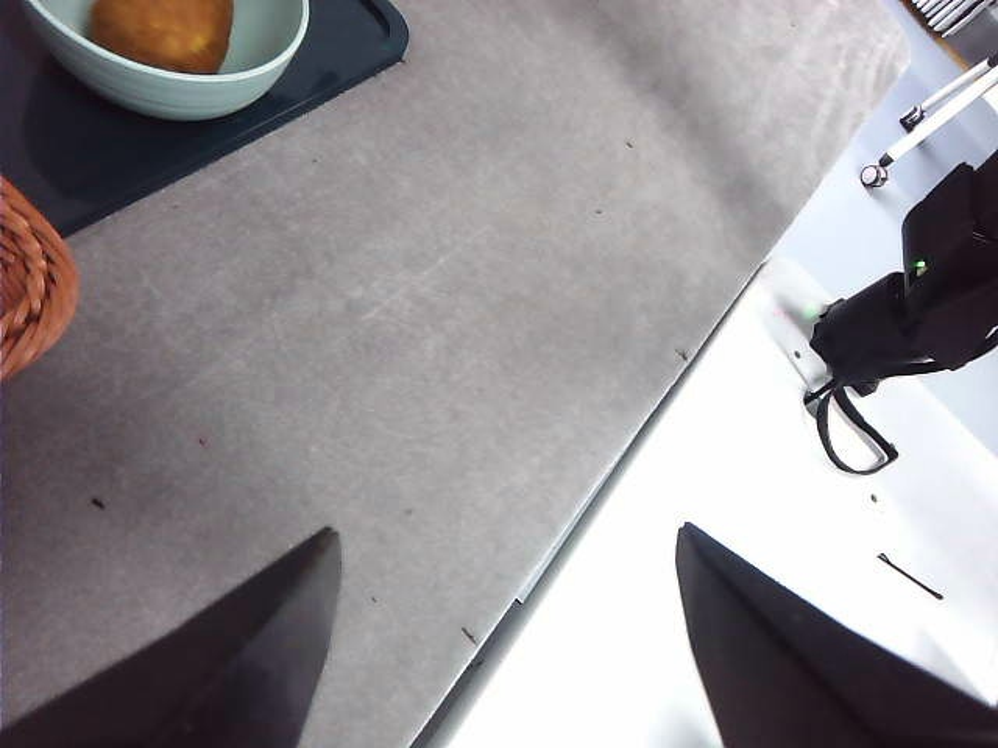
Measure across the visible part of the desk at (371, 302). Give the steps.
Real size ~ 25.3 cm
Edge pixels: (194, 174), (603, 471)
Size in the image = sqrt((603 - 194)**2 + (471 - 174)**2) = 505 px
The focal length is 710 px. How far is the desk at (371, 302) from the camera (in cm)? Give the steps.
Depth = focal length * real size / size in the image = 710 * 25.3 / 505 = 35.6 cm
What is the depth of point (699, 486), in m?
0.41
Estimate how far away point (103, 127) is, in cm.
32.5
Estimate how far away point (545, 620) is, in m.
0.33
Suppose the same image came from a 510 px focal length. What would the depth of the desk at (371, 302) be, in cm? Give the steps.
Depth = focal length * real size / size in the image = 510 * 25.3 / 505 = 25.6 cm
